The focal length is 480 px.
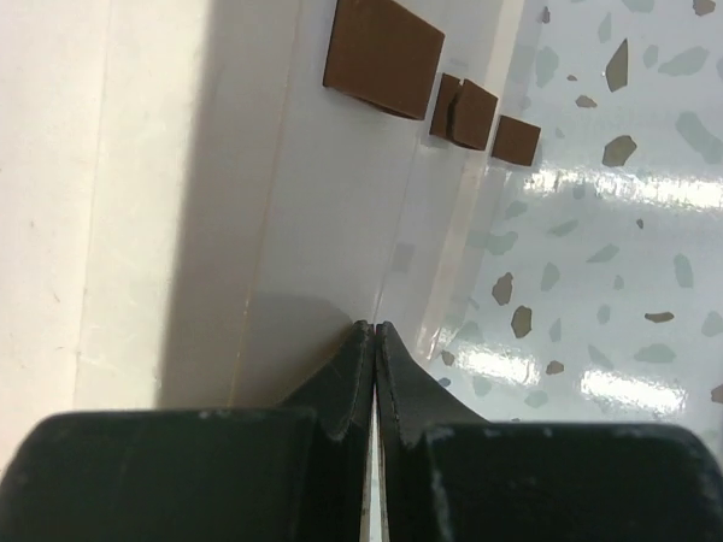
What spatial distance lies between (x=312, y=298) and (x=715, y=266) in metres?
0.239

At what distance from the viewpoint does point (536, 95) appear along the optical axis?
0.888 feet

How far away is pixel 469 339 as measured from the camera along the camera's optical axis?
1.006 ft

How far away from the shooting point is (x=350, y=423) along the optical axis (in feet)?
0.241

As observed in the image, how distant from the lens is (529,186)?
10.99 inches

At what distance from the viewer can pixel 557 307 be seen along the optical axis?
28.2 cm

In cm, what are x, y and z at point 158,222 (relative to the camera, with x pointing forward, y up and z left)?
(8.3, 0.8, 3.5)

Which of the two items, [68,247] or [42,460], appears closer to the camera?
[42,460]

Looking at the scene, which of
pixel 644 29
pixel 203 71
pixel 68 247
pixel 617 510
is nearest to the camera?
pixel 617 510

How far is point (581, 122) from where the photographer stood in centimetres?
26.3

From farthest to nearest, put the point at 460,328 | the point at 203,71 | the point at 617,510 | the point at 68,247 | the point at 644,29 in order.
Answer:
the point at 460,328 > the point at 644,29 > the point at 68,247 > the point at 203,71 > the point at 617,510

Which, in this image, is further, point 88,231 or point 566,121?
point 566,121

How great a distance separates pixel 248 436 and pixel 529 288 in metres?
0.277

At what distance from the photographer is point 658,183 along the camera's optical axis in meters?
0.252

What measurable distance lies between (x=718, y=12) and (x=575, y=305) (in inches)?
6.57

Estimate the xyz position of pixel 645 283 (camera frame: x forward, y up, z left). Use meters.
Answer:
(0.261, -0.007, -0.161)

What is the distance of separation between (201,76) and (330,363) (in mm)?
62

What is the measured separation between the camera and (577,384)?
283 millimetres

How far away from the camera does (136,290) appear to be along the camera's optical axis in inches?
3.48

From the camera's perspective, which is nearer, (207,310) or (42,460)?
(42,460)

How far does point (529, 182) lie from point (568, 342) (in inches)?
3.92

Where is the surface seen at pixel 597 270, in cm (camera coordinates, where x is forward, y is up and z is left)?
(27.1, 0.0, -13.7)

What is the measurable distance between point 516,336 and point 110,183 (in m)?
0.258
